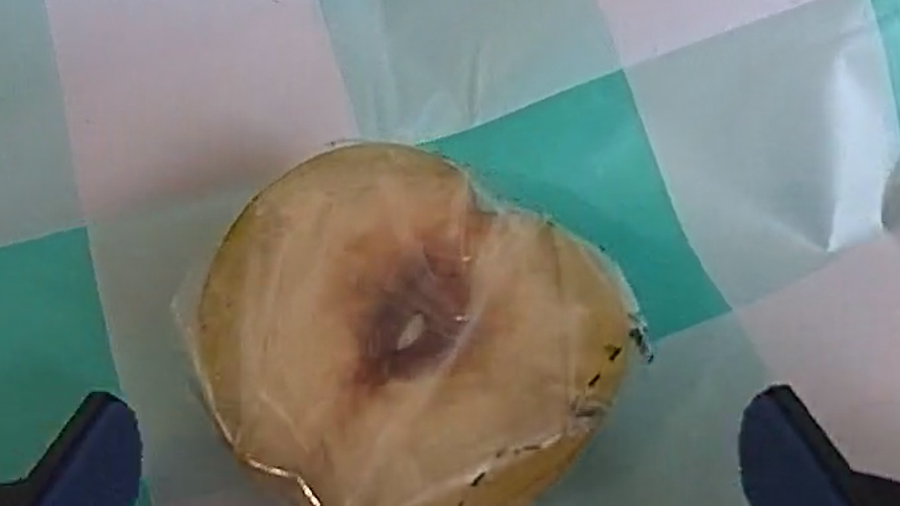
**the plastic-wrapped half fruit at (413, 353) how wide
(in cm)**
Around 5.9 centimetres, I'd say.

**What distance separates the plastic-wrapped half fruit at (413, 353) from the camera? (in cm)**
Roughly 11.0 centimetres.

